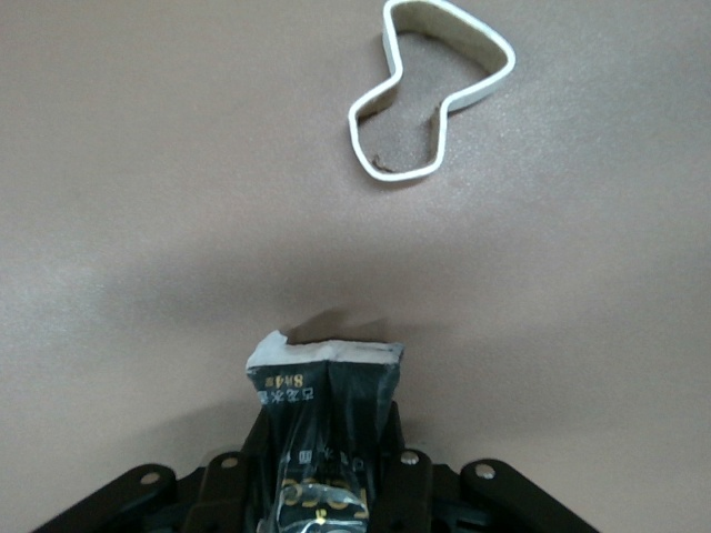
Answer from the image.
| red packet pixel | no red packet in this image |
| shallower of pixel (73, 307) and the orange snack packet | not in this picture |
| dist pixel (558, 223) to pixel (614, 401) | 6.7 centimetres |
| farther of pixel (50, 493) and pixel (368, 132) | pixel (50, 493) |
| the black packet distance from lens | 12.5 centimetres |
